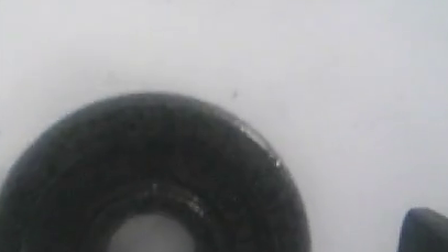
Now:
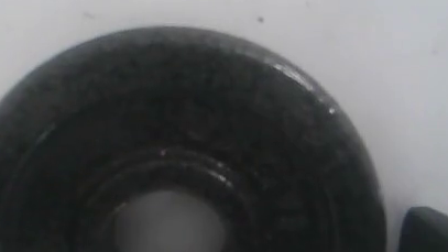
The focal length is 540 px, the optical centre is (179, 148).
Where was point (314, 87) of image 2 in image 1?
[266, 146]
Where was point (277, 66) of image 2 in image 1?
[242, 129]
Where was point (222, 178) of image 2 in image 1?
[197, 209]
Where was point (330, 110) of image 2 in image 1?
[276, 164]
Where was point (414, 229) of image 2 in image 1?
on the gripper
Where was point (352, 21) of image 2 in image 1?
[291, 101]
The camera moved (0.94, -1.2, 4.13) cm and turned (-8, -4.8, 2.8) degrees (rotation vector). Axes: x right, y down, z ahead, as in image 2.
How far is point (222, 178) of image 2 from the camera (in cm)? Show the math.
Same point in image 1: (197, 209)
Lens distortion: small
With the camera's turn undone = (197, 209) rotated by (8, 4.8, -2.8) degrees = (243, 131)
Disparity in y = 131 − 178 = -47 px
Pixels from centre = 131 − 148 = -17 px
Depth = (focal length × move down − pixels from centre × move ahead) ÷ disparity = (540 × (-1.2) − (-17) × 4.13) ÷ (-47) = (-648 − (-70.21)) ÷ (-47) = -577.79 ÷ (-47) = 12.3 cm
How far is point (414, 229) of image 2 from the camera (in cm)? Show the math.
Same point in image 1: it moves with the camera, so can't triangulate
Depth by eye ≈ 11.4 cm
